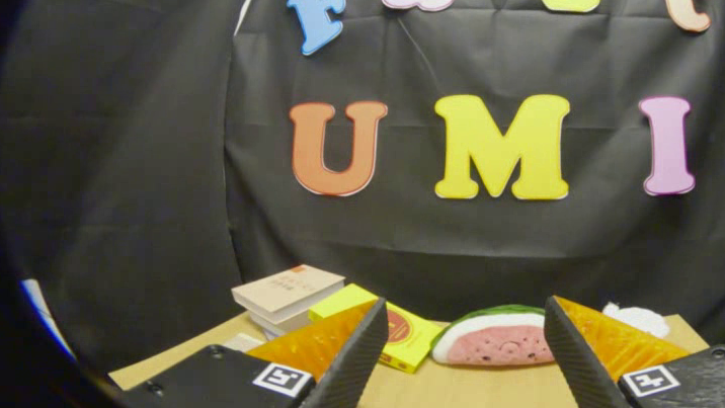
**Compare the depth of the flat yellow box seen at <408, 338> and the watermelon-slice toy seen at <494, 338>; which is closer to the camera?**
watermelon-slice toy

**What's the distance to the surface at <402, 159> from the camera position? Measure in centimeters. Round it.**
85

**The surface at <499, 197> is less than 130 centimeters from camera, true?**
yes

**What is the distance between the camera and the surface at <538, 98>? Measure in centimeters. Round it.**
68

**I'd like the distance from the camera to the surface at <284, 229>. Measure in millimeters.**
1037

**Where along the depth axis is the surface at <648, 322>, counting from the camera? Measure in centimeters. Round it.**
41

